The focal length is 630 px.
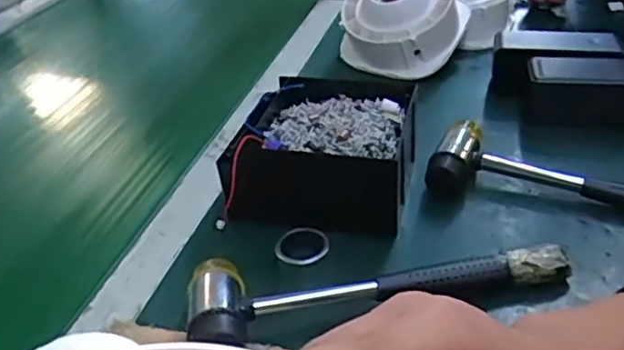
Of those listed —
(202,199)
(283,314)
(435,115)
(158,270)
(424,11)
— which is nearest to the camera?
(283,314)

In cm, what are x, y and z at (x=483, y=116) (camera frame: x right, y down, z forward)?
(17.2, -5.8, 62.3)

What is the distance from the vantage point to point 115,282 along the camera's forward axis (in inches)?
18.79

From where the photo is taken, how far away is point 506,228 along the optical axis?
479 mm

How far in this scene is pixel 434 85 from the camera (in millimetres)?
676

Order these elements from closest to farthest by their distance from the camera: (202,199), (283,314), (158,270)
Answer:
(283,314), (158,270), (202,199)

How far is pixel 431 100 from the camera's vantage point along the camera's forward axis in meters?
0.649

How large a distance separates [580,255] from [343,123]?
204mm

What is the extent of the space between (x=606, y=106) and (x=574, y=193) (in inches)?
4.81

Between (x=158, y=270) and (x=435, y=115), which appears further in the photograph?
(x=435, y=115)

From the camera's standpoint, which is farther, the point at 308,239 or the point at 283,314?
the point at 308,239

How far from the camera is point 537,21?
2.686 feet

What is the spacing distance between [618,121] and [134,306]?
1.459ft

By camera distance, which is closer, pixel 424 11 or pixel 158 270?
pixel 158 270

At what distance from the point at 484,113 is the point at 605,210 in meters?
0.182

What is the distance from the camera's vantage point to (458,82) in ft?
2.238

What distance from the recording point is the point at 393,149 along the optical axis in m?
0.479

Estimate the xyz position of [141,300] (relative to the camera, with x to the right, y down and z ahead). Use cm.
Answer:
(-11.5, 8.5, 45.0)

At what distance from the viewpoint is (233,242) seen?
508mm

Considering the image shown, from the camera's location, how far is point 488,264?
0.421 m

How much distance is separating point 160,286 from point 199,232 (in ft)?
0.183

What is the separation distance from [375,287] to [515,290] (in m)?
0.095

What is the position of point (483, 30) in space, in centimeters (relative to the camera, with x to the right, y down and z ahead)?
(20.1, -17.0, 72.2)
